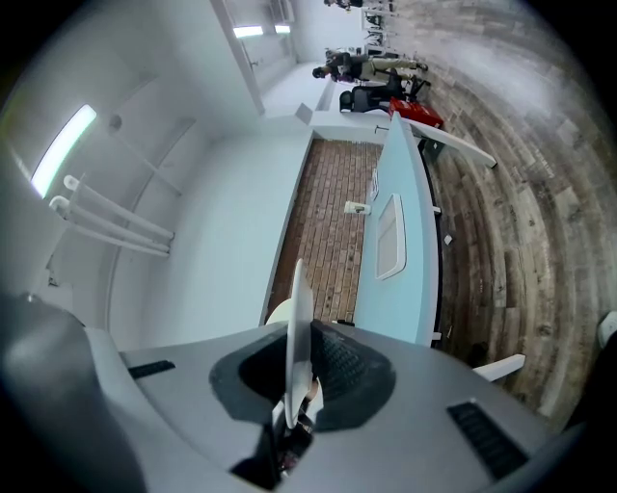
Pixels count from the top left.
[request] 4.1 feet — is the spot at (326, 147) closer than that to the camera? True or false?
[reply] false
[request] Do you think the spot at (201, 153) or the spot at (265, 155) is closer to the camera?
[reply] the spot at (265, 155)
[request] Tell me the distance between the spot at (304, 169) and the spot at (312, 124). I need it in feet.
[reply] approximately 2.2 feet
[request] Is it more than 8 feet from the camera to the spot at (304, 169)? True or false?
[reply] false
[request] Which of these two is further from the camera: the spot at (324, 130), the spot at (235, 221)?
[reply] the spot at (324, 130)
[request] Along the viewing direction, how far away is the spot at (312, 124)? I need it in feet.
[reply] approximately 4.9 feet
